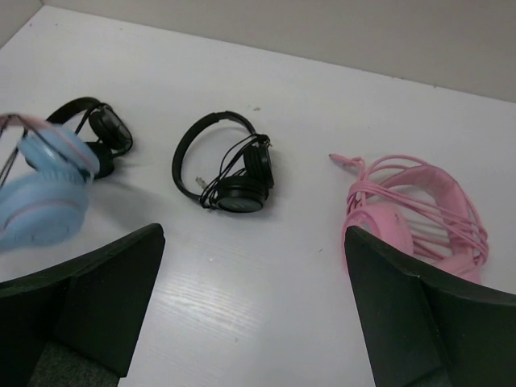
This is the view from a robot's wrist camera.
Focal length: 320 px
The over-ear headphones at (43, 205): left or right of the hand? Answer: left
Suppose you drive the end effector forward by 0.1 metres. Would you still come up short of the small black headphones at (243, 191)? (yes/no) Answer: yes
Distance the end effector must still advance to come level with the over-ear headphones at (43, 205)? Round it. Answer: ~10 centimetres
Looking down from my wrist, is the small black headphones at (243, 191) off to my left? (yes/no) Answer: yes
